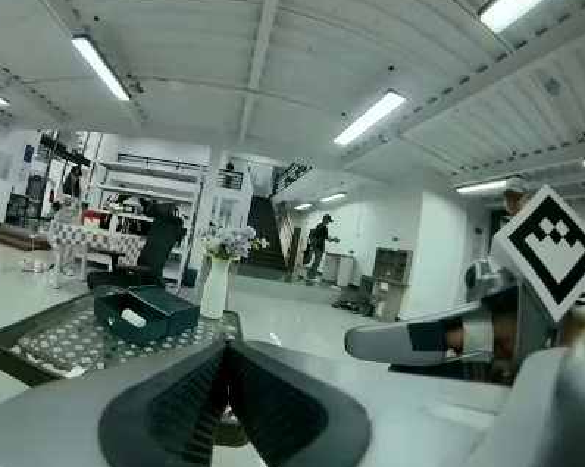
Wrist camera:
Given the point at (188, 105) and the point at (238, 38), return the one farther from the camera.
The point at (188, 105), by depth.
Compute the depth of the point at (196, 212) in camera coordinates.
About 3.64 meters.
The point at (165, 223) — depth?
About 1.60 meters.
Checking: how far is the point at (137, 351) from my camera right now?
I'd say 0.43 meters.
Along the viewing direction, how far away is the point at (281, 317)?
The depth is 3.06 meters.
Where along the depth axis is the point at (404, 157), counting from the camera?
That's 3.85 meters.
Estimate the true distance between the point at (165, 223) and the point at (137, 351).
Somewhere around 1.40 meters.
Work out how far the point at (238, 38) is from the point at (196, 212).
The distance is about 2.76 meters.
